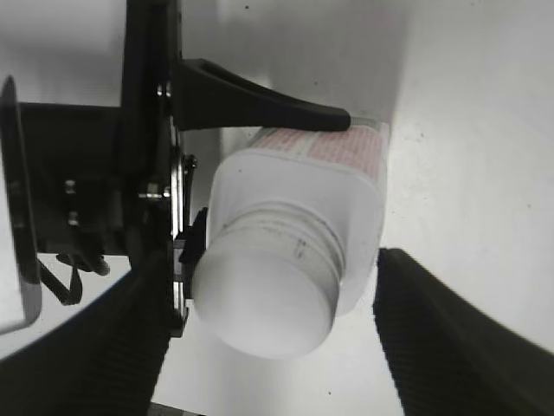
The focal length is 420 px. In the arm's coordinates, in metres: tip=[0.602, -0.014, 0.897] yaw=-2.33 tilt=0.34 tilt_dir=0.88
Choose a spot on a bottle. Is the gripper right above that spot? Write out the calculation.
Bottle: pixel (297, 217)
Spot straight below the gripper: (274, 281)
Error right in the picture ~ 0.005 m
Error up in the picture ~ 0.020 m
Picture right, in the arm's axes = (cos(yaw), sin(yaw)) = (cos(-2.33), sin(-2.33)) = (-0.688, -0.725)
Picture up, in the arm's axes = (-sin(yaw), cos(yaw)) = (0.725, -0.688)
Move = error right * picture right + error up * picture up = 0.005 * (-0.688, -0.725) + 0.020 * (0.725, -0.688) = (0.011, -0.017) m
Target = tip + move = (0.602, -0.014) + (0.011, -0.017) = (0.613, -0.031) m
Length of the move = sqrt(0.011**2 + (-0.017)**2) = 0.02025 m
Lined up (within 0.02 m)? 0.02025 >= 0.02, so no
